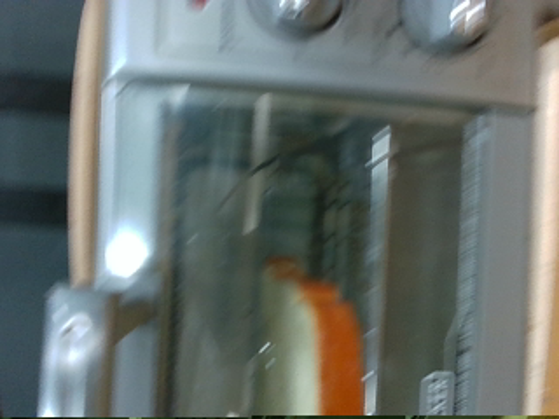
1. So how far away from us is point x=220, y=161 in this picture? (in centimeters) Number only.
23.2
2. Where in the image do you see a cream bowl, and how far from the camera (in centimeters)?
Cream bowl not visible
